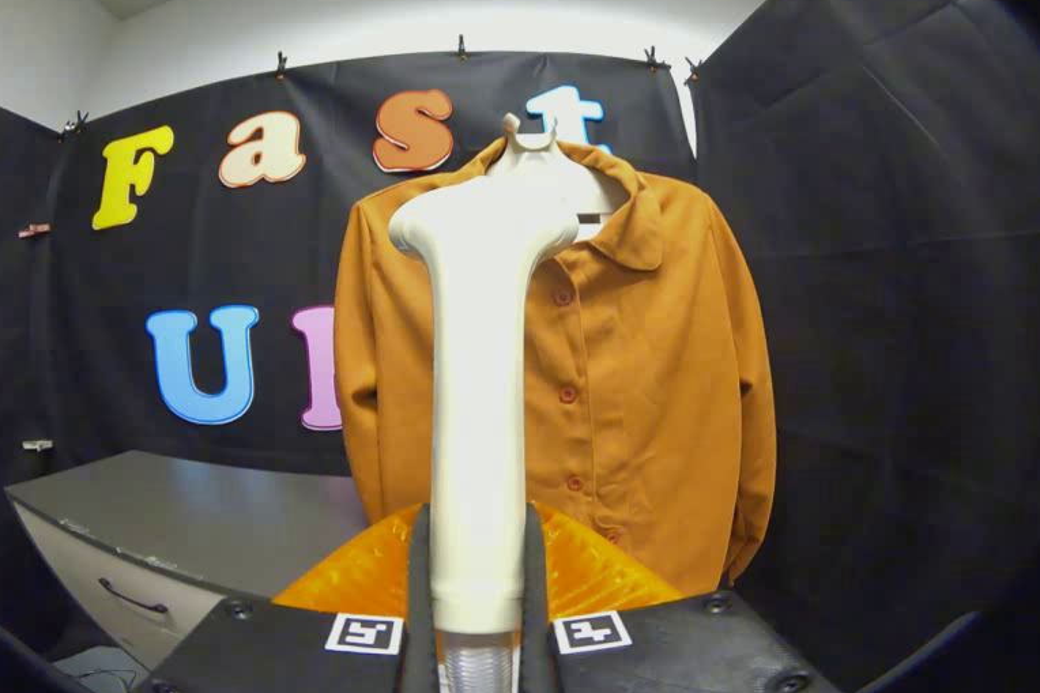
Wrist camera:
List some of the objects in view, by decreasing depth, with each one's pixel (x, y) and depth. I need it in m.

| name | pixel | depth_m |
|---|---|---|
| orange letter S | [414, 136] | 0.992 |
| pink letter | [315, 324] | 0.950 |
| black curtain | [195, 243] | 0.929 |
| blue letter U | [169, 331] | 0.907 |
| yellow letter F | [130, 166] | 0.903 |
| brown button-up shirt | [650, 417] | 0.392 |

